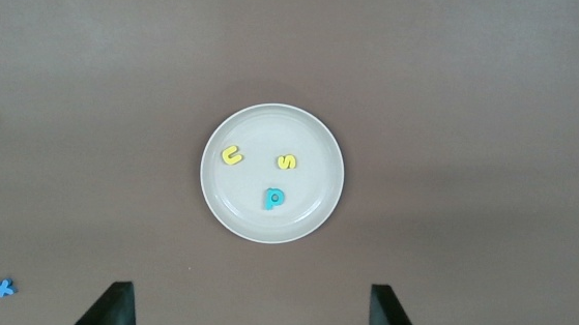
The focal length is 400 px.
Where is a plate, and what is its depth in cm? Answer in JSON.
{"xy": [271, 174], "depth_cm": 57.1}
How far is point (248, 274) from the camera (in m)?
0.599
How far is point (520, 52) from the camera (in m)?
0.555
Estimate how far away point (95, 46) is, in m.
0.548
